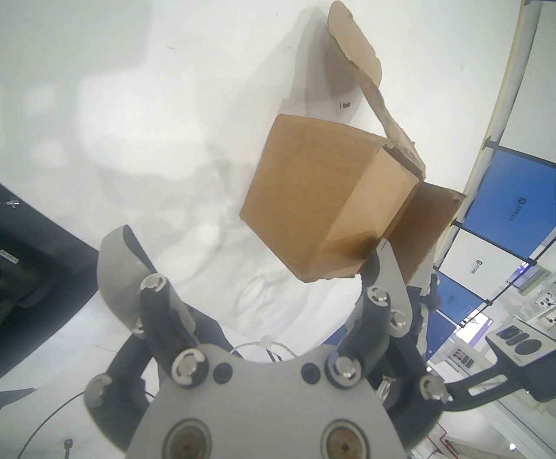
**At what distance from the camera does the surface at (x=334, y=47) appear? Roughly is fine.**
Approx. 14 cm

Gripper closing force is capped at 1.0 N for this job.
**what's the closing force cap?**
The closing force is capped at 1.0 N.

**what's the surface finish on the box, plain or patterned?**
Plain brown cardboard

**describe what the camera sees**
A grey two-fingered gripper is reaching toward an open brown cardboard box on a white surface, with blue and white panels off to the right.

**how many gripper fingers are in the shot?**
There are two gripper fingers.

